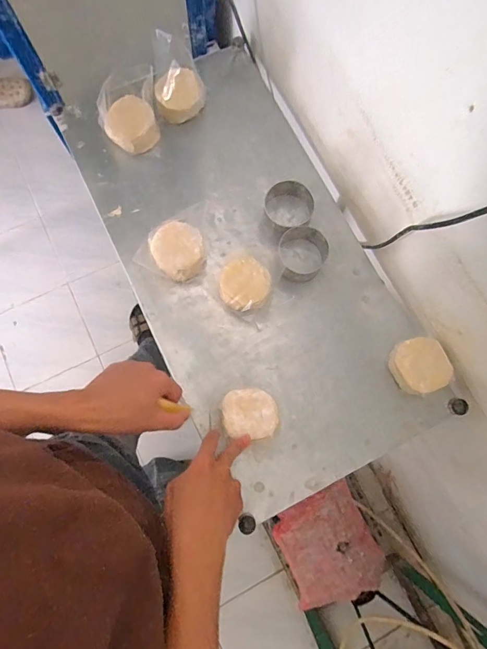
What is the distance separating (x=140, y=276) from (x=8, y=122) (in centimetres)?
141.3

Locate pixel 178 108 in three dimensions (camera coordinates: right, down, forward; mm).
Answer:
(-115, -383, 694)

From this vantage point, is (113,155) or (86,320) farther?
(86,320)

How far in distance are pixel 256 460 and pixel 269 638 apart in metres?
0.99

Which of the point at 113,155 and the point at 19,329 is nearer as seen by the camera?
the point at 113,155

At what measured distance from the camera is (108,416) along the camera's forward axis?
0.43 meters

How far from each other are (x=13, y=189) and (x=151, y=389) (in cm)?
143.7

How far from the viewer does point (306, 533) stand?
1047mm

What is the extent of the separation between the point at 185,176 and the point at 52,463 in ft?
1.76

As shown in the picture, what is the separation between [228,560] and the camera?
126.9cm

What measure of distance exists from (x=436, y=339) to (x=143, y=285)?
1.552ft

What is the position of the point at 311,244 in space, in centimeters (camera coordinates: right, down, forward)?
(11.4, -13.5, 65.9)

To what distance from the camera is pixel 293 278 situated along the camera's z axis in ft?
2.17

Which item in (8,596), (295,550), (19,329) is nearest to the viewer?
(8,596)

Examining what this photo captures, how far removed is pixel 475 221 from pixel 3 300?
1.49 m

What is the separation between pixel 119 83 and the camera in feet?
2.12

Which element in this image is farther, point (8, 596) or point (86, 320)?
point (86, 320)

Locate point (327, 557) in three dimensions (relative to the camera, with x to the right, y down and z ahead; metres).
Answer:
(0.221, 0.612, 1.028)

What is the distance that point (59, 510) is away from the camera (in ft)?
1.01

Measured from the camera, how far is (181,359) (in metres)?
0.62

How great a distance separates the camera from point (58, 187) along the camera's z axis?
4.988ft

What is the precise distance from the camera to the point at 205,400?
61.0 cm

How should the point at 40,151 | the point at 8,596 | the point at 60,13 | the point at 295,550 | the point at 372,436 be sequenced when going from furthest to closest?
1. the point at 40,151
2. the point at 295,550
3. the point at 60,13
4. the point at 372,436
5. the point at 8,596
